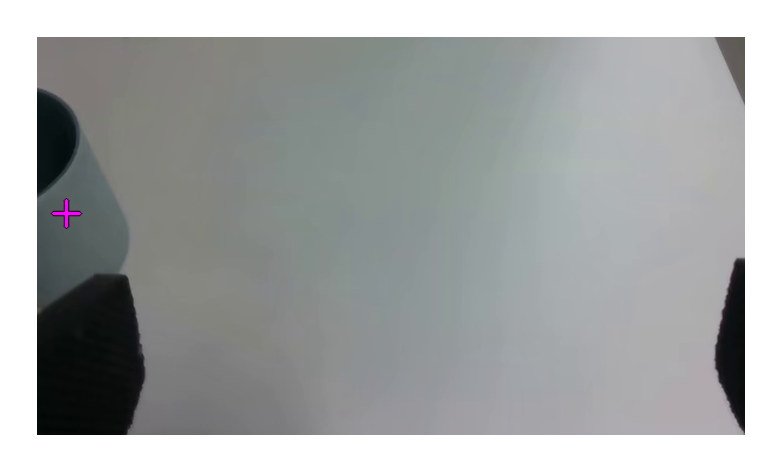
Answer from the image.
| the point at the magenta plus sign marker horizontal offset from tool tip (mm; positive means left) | 161 |
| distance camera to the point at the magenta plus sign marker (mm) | 328 |
